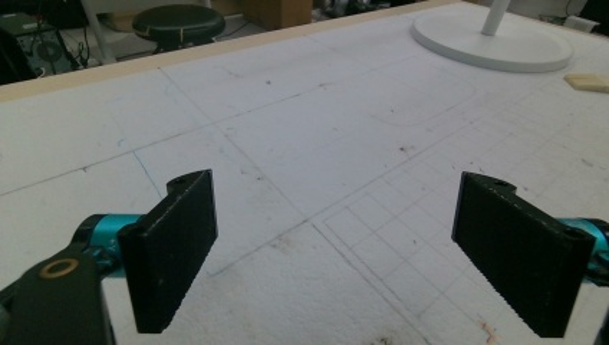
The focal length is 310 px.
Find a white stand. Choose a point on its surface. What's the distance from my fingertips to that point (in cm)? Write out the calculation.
Where the fingertips would meet: pixel (331, 193), depth ≈ 11.4 cm
White stand: pixel (519, 48), depth ≈ 40.2 cm
Ahead = object depth − fingertip depth = 40.2 − 11.4 = 28.8 cm
Right of the fingertips ≈ 26.9 cm
Down from the fingertips ≈ -16.9 cm
Distance = √(ahead² + right² + down²) = √(28.8² + 26.9² + (-16.9)²) = 42.9 cm
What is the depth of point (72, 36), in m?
1.70
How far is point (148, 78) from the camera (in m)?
0.31
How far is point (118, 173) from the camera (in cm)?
20.9
